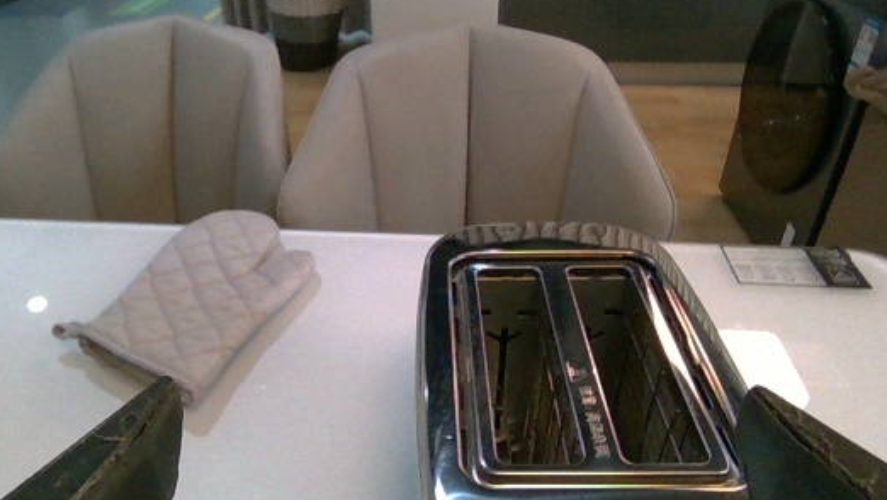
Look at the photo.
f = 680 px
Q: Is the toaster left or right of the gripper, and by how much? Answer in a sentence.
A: Compared with the fingertips, the toaster sits off to the side by 7.6 cm right.
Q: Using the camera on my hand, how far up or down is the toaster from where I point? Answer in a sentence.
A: Measured in the wrist cam image, the toaster's vertical distance from the end effector's aim line is 14.8 cm down.
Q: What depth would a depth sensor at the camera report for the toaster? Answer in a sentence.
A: The estimated depth of the toaster from the camera is 30.2 cm.
